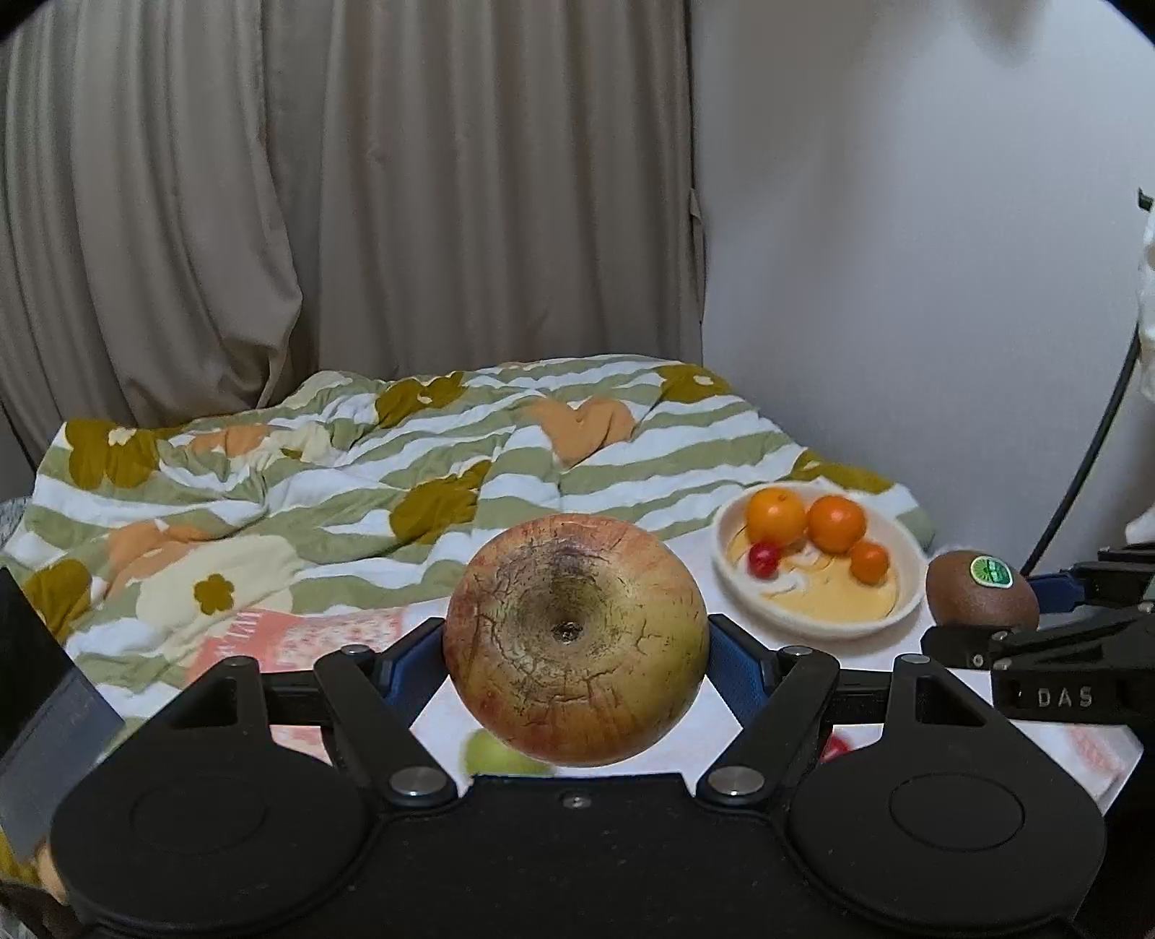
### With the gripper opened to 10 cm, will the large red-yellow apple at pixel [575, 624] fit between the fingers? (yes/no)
yes

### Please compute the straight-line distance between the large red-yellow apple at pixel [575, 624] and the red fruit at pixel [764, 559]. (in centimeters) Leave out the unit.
34.5

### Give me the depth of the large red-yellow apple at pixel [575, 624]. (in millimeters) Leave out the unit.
124

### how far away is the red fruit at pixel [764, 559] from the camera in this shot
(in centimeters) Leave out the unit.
43.2

